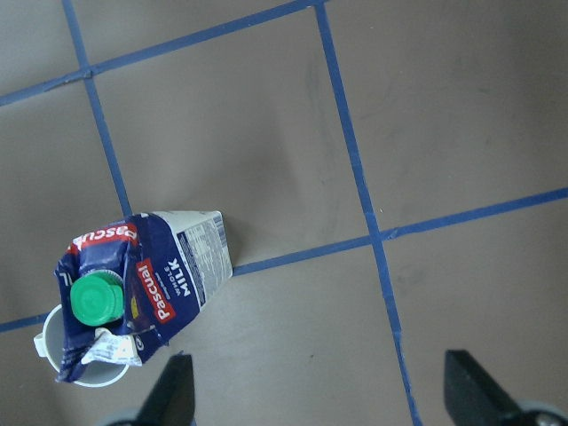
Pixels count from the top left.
The real-world distance between the spot at pixel (x=445, y=272) and the spot at pixel (x=171, y=201) is approximately twenty-nine centimetres.
The camera sees the spot at pixel (x=445, y=272) at a depth of forty-two centimetres.
From the viewpoint of this photo, the spot at pixel (x=228, y=249) is forty-three centimetres away.
From where the picture was taken, the spot at pixel (x=313, y=286) is about forty-three centimetres away.
A straight line from the spot at pixel (x=228, y=249) to the spot at pixel (x=203, y=124) would be thirteen centimetres long.
The actual distance between the spot at pixel (x=390, y=303) and the spot at pixel (x=313, y=286) is close to eight centimetres.
